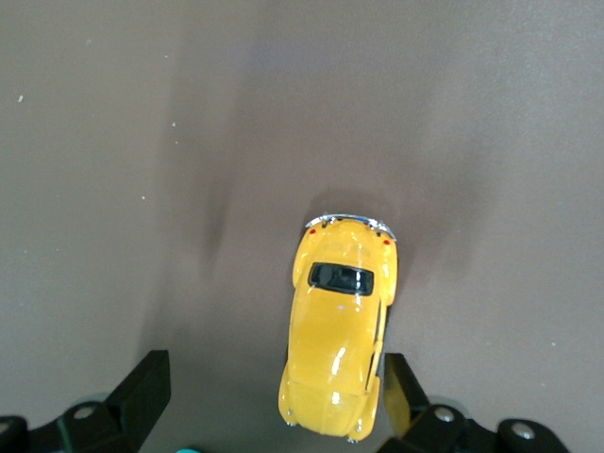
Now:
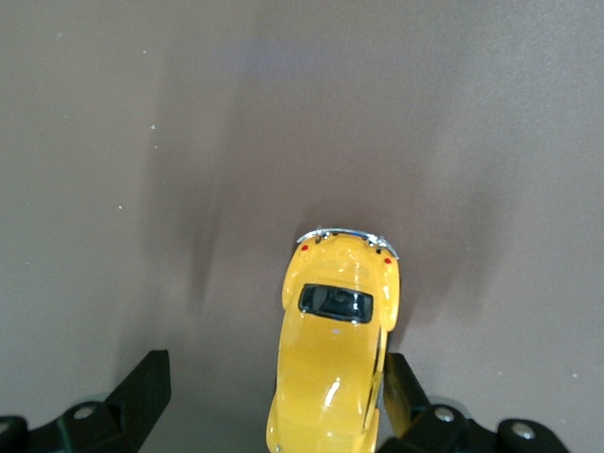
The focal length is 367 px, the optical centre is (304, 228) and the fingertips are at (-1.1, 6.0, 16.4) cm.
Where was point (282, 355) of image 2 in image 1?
[293, 327]
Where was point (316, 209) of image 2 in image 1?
[322, 198]
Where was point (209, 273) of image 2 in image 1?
[224, 257]
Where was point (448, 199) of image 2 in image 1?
[440, 187]
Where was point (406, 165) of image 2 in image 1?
[402, 157]
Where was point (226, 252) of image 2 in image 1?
[240, 238]
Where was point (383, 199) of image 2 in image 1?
[382, 187]
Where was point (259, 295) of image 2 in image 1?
[270, 276]
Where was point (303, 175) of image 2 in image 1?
[310, 166]
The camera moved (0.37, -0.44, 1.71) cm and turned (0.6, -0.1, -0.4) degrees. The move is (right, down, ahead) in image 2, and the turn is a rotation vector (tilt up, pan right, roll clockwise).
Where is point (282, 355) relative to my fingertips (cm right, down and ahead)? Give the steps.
Match in image 1: (293, 327)
Lens distortion: small
Without the rotation = (293, 327) rotated by (-0.6, 0.1, 0.4) degrees = (293, 331)
Disparity in y = 331 - 355 = -24 px
Pixels from centre = 331 - 228 = 103 px
Depth = (focal length * move down - pixels from centre * move ahead) / disparity = (367 * (-0.44) - 103 * 1.71) / (-24) = (-161.48 - 176.13) / (-24) = -337.61 / (-24) = 14.1 cm
Right of the camera = (x - centre x) * depth / focal length = (282 - 304) * 14.1 / 367 = -0.8 cm
Down from the camera = (y - centre y) * depth / focal length = (355 - 228) * 14.1 / 367 = 4.9 cm
Offset = (right, down, depth) - fingertips = (-0.8, 4.9, 14.1) - (-1.1, 6.0, 16.4) = (0.3, -1.1, -2.3) cm
Between the fingers? maybe
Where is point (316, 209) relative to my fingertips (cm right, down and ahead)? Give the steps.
Match in image 1: (322, 198)
Lens distortion: small
Without the rotation = (322, 198) rotated by (-0.6, 0.1, 0.4) degrees = (323, 202)
Disparity in x = 323 - 316 = 7 px, too small to triangulate
Depth ~ 15.6 cm
Right of the camera = (x - centre x) * depth / focal length = (316 - 304) * 15.6 / 367 = 0.5 cm
Down from the camera = (y - centre y) * depth / focal length = (209 - 228) * 15.6 / 367 = -0.8 cm
Offset = (right, down, depth) - fingertips = (0.5, -0.8, 15.6) - (-1.1, 6.0, 16.4) = (1.6, -6.8, -0.8) cm
Between the fingers? no
